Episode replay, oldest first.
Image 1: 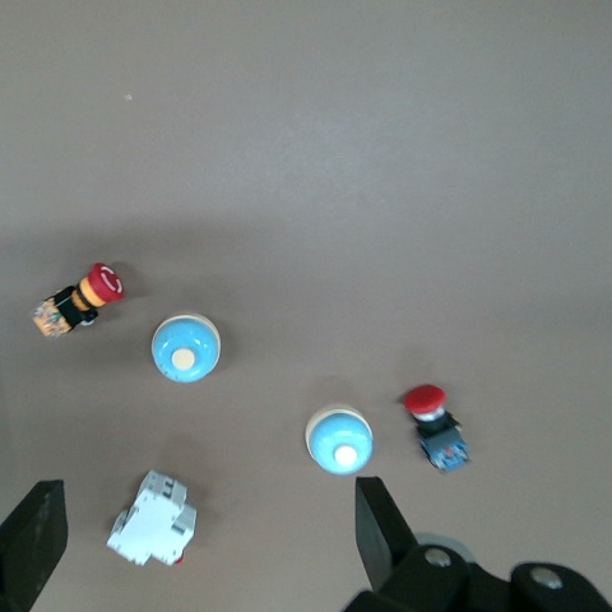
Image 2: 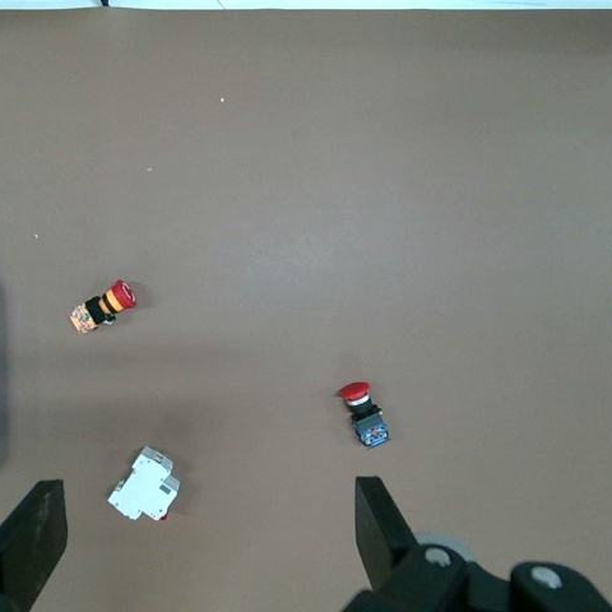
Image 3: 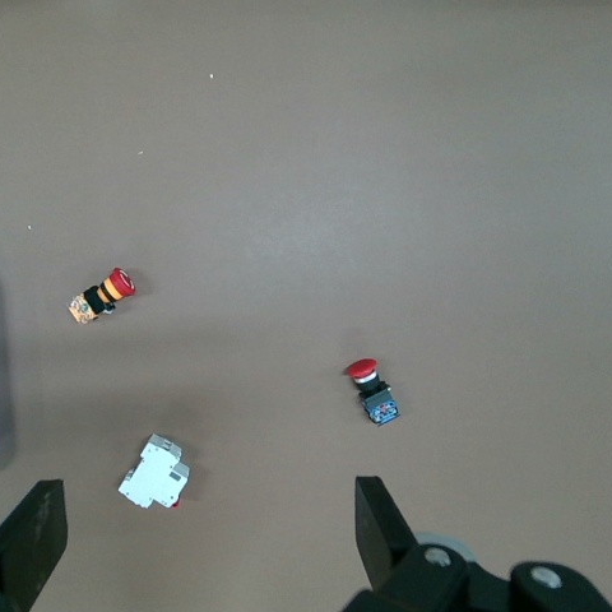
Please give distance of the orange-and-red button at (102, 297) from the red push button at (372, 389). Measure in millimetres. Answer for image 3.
350
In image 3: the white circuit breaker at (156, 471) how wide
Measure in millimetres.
64
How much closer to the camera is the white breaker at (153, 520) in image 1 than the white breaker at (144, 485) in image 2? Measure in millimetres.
133
